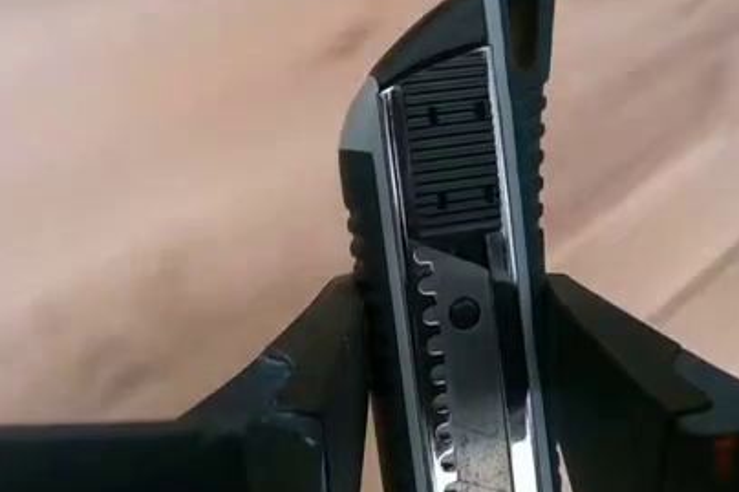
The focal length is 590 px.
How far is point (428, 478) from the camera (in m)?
0.091
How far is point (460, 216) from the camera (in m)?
0.090
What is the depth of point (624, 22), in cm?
30.1
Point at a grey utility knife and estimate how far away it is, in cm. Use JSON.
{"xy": [443, 128], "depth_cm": 9.0}
